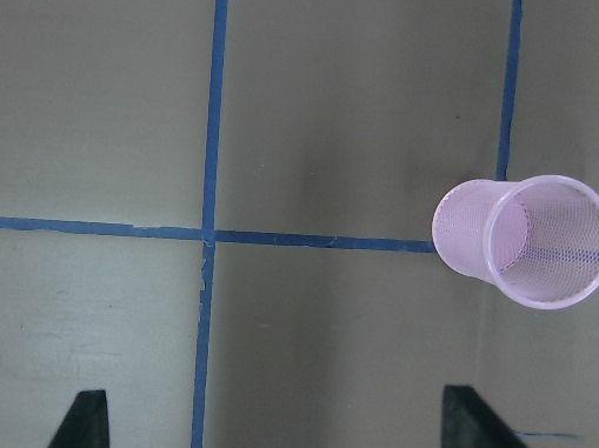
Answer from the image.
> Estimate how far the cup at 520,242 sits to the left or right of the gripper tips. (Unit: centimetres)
23.2 centimetres to the right.
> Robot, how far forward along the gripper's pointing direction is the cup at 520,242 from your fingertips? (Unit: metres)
0.304 metres.
